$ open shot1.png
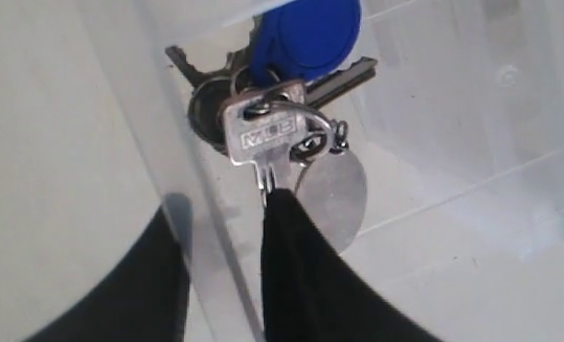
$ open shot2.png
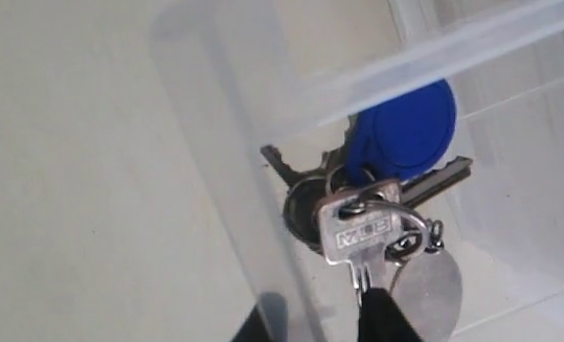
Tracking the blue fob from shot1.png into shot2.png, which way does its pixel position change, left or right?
right
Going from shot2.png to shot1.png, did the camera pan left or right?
right
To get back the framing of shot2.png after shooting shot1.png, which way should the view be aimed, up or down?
up
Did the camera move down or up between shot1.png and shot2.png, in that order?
up
